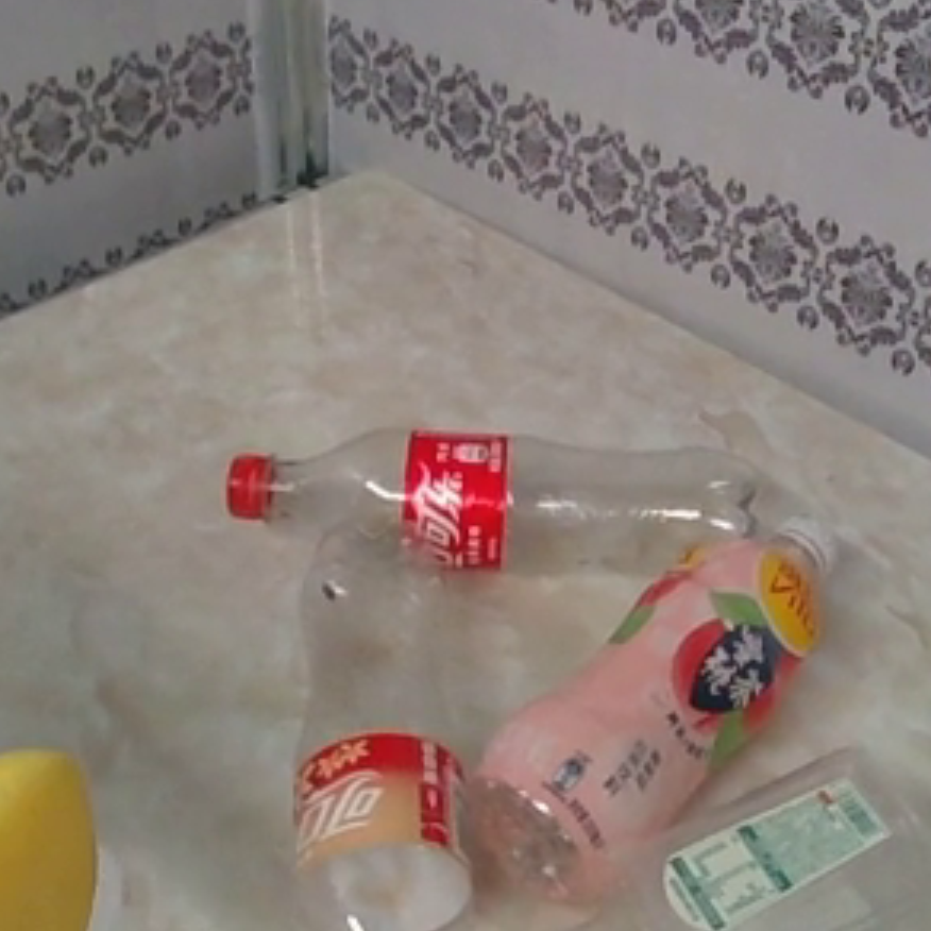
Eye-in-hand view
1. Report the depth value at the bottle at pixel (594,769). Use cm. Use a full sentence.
The camera sees the bottle at pixel (594,769) at a depth of 43.1 cm.
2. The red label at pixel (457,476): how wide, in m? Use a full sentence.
Edge to edge, the red label at pixel (457,476) spans 0.044 m.
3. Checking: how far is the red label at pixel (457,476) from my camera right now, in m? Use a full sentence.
From where the picture was taken, the red label at pixel (457,476) is about 0.559 m away.
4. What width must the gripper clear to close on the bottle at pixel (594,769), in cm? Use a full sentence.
The true width of the bottle at pixel (594,769) is 6.1 cm.
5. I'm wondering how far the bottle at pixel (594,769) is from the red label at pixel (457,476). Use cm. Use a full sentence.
Going straight from the red label at pixel (457,476) to the bottle at pixel (594,769) covers 16.4 cm.
